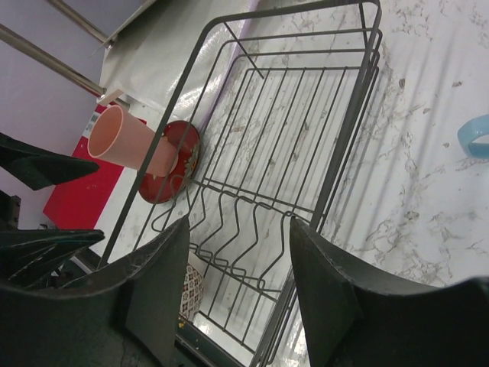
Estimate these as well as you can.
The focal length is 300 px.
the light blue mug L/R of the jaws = Right
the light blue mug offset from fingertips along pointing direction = 0.087 m
